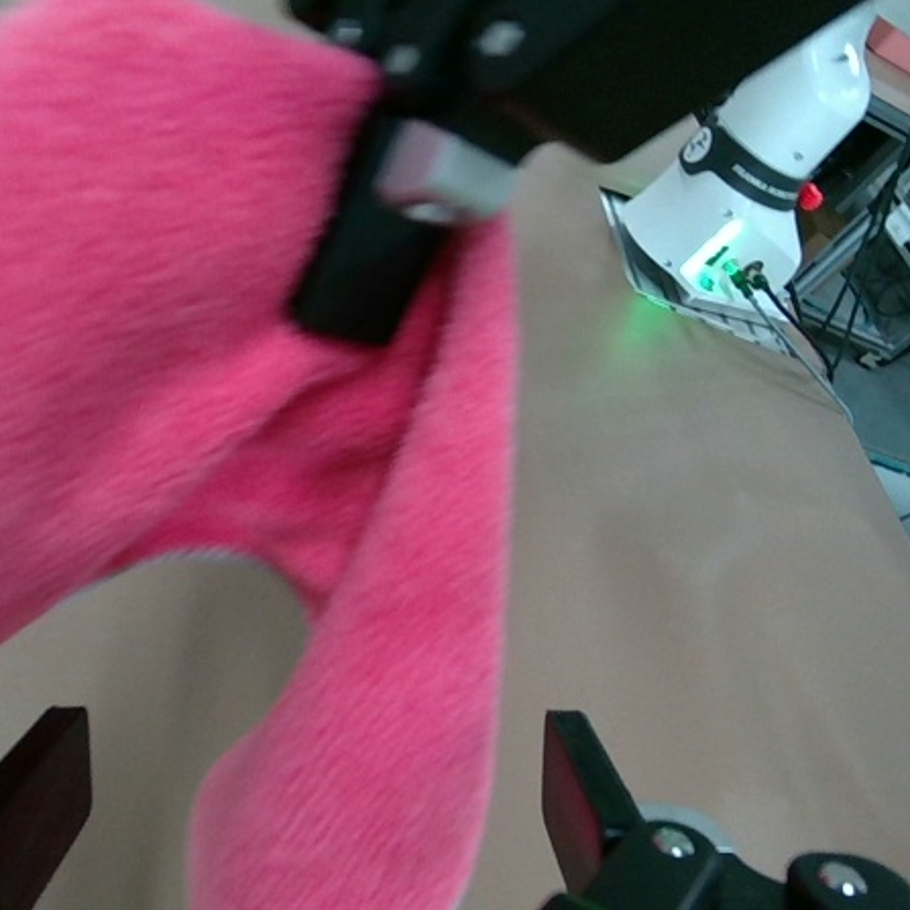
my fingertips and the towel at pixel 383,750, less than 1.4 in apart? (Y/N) Y
